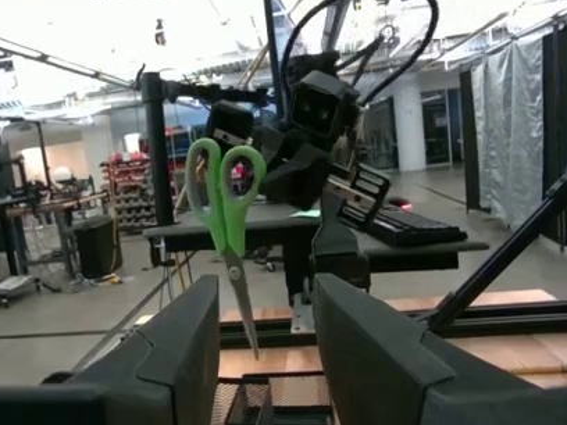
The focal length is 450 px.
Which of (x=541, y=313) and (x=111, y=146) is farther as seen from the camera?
(x=111, y=146)

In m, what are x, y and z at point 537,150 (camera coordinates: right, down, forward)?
(1.967, -0.484, 3.790)

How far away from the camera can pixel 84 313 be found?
343.1cm

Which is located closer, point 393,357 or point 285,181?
point 393,357

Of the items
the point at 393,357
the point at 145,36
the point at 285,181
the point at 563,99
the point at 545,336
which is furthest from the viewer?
the point at 145,36

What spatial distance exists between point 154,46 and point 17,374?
134.32 inches

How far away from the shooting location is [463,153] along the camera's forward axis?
4939mm

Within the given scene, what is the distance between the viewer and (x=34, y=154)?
15.841ft

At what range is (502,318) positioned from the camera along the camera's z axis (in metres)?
0.728

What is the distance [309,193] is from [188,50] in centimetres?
468.9

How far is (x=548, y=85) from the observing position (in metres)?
3.702

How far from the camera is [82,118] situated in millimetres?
4969

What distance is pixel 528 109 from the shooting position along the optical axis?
153.81 inches

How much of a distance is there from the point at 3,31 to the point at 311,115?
462.6 centimetres

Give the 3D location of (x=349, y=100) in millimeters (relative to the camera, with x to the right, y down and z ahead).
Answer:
(57, -99, 409)

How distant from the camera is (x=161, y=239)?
109.4 centimetres

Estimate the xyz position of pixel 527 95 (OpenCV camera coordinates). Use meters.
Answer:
(1.969, -0.958, 3.936)

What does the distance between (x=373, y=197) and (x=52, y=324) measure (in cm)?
348.6

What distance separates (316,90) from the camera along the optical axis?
0.409m

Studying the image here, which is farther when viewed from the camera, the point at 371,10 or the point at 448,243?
the point at 371,10

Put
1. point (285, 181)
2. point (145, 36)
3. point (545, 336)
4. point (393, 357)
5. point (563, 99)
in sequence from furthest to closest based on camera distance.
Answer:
point (145, 36) → point (563, 99) → point (545, 336) → point (285, 181) → point (393, 357)

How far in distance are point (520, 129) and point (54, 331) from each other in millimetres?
4055

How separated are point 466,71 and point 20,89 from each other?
4873 millimetres
